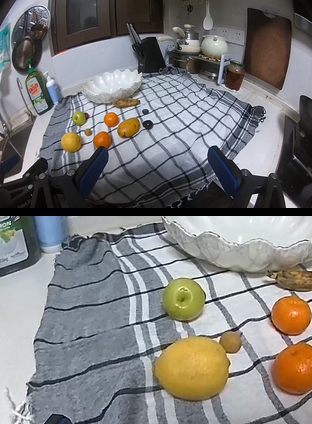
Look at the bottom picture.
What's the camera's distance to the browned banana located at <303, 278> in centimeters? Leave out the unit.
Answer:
40.7
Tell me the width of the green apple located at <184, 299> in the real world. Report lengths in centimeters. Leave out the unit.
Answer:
4.8
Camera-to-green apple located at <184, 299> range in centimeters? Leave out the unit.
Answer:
34.4
